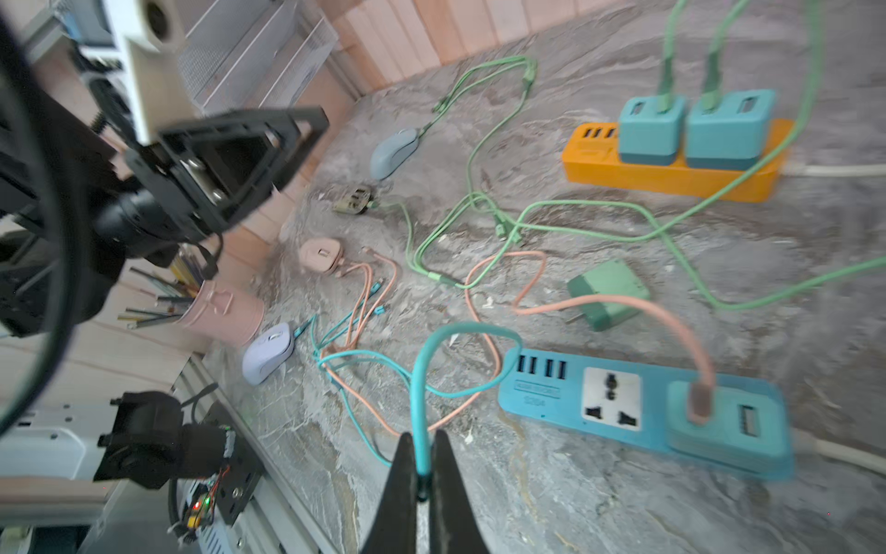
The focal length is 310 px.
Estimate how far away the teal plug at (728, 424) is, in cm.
15.9
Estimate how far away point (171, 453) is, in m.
0.360
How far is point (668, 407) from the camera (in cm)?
17.8
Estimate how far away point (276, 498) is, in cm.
37.6
